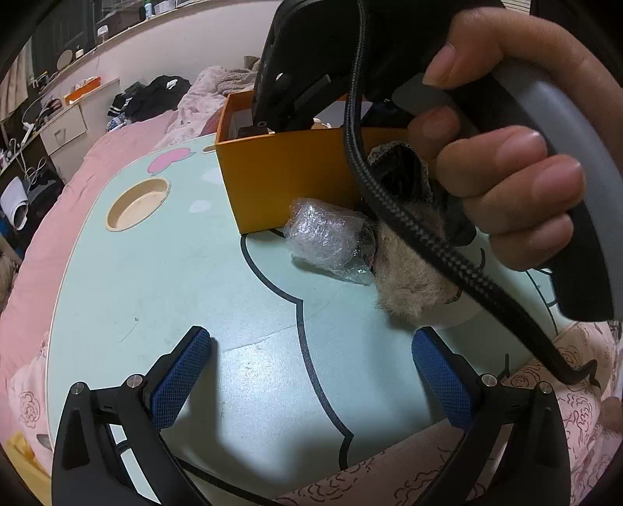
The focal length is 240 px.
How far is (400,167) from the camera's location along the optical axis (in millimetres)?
111

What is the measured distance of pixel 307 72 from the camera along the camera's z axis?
79 millimetres

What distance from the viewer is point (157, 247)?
0.149 meters

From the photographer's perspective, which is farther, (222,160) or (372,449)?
(222,160)

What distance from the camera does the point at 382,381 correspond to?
0.100 m

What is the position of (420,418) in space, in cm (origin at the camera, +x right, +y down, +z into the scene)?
(5.4, 7.5, 8.7)

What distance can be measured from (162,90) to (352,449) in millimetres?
1355

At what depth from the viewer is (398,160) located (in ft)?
0.359

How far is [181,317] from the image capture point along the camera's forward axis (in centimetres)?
11.8

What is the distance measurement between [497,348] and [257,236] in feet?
0.560

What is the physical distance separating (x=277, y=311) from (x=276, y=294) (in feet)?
0.035

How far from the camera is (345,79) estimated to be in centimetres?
8.4

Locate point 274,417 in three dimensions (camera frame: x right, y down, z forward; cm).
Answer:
(-1.6, 7.0, 9.0)

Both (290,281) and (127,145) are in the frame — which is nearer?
(290,281)

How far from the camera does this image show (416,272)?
96mm

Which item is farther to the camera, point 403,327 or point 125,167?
point 125,167

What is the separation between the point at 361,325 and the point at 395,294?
0.029 metres
